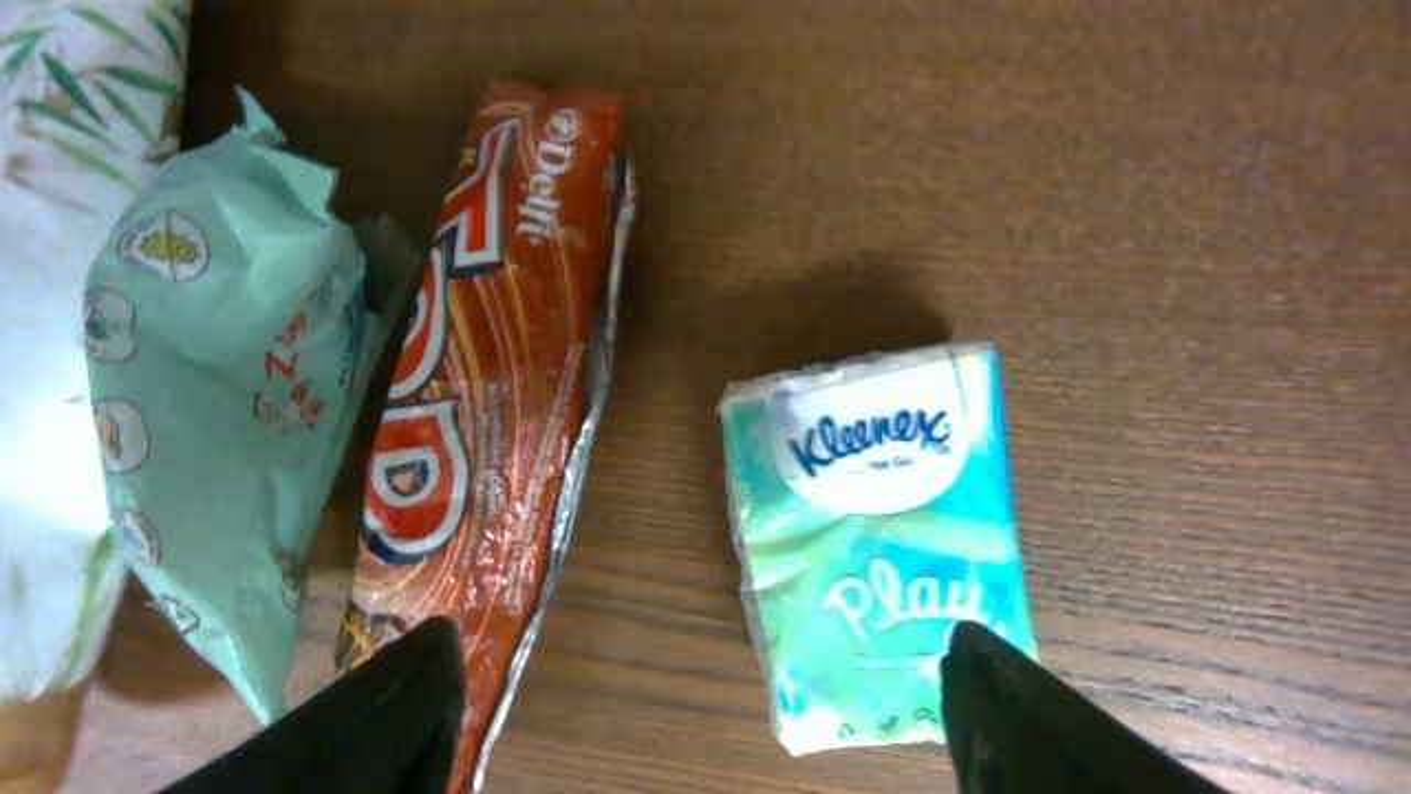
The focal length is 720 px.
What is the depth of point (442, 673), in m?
0.089
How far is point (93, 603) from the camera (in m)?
0.170
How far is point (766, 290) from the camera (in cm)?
16.1
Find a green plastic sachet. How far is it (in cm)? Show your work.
Pixel: (232, 329)
Endpoints: (88, 360), (349, 432)
Span in pixels = √((349 - 88)² + (432 - 360)²) = 271 px
Actual span ≈ 5.2 cm
Depth = focal length · actual span / span in pixels = 720 · 5.2 / 271 = 13.8 cm
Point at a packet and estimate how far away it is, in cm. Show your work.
Pixel: (874, 526)
Endpoints: (854, 359), (904, 742)
Span in pixels = √((904 - 854)² + (742 - 359)²) = 386 px
Actual span ≈ 7.2 cm
Depth = focal length · actual span / span in pixels = 720 · 7.2 / 386 = 13.4 cm
